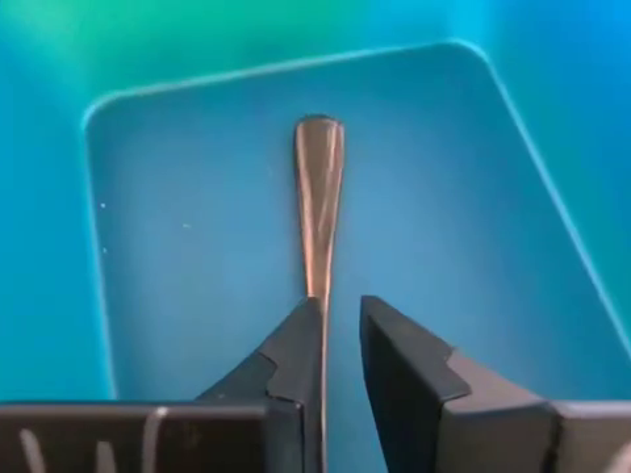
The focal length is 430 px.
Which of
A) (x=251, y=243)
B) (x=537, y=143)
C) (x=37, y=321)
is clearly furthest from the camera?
(x=537, y=143)

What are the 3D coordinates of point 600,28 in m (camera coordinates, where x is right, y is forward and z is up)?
(0.092, 0.139, 0.067)

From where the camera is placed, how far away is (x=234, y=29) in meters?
0.154

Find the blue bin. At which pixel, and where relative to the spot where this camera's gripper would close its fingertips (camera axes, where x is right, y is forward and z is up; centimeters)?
[217, 250], offset (-4.1, 3.6, 1.5)

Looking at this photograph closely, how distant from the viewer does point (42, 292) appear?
104 millimetres

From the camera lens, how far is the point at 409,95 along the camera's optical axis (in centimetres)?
17.4

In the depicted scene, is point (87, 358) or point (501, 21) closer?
point (87, 358)

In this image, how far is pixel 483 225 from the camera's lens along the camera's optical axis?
0.513ft

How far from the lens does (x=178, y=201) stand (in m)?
0.150

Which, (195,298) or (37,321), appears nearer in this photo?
(37,321)

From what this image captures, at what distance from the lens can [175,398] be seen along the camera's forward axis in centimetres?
12.7

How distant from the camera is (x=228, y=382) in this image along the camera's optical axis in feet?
0.206

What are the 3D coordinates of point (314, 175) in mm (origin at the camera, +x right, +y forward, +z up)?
(0, 152, 22)

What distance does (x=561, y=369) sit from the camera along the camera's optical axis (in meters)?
0.141

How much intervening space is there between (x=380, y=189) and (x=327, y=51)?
0.063 m

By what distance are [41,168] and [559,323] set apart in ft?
0.562

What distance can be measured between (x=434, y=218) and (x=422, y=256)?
0.051 ft

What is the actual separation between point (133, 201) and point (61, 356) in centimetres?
6.2
